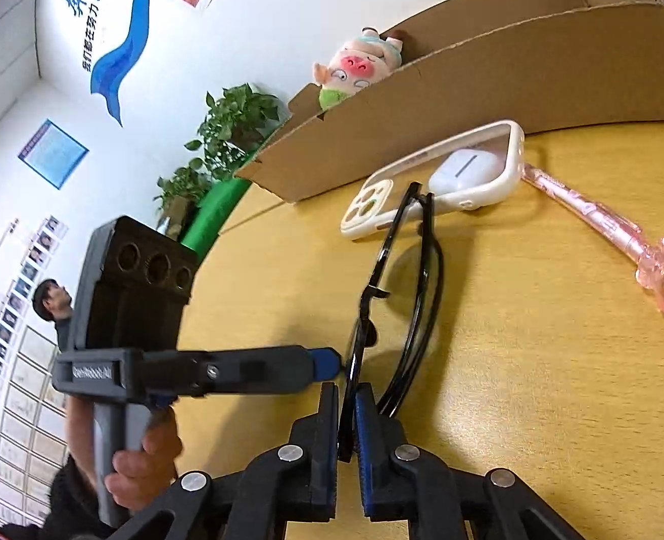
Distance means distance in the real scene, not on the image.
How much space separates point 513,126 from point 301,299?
212 mm

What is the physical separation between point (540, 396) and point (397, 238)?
147 mm

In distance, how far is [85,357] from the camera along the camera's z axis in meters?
0.107

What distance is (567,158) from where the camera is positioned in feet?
0.472

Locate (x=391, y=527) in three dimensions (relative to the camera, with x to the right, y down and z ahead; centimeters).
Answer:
(2.6, 11.1, 9.9)

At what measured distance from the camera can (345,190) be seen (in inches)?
13.30

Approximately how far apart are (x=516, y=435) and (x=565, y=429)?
0.020m

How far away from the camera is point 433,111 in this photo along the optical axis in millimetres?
211

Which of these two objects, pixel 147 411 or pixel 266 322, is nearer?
pixel 147 411

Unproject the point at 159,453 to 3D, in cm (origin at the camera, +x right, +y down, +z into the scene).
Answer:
(-11.2, 11.3, 15.0)

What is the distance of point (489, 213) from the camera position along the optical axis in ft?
0.553

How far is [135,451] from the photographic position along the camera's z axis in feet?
0.457

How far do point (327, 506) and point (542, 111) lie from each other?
9.91 inches

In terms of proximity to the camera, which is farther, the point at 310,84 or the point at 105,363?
the point at 310,84

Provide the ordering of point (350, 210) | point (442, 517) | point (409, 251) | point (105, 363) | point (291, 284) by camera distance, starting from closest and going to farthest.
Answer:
1. point (442, 517)
2. point (105, 363)
3. point (409, 251)
4. point (350, 210)
5. point (291, 284)

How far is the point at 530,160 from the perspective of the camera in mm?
167

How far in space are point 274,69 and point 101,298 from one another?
4.264 feet

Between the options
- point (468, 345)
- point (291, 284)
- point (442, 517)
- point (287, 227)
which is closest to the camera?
point (442, 517)

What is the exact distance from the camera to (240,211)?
0.666 metres

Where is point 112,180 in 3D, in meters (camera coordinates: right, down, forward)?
(-1.706, -0.760, 1.918)

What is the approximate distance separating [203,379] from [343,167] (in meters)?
0.266

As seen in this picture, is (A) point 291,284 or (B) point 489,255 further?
(A) point 291,284

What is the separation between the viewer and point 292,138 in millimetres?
294
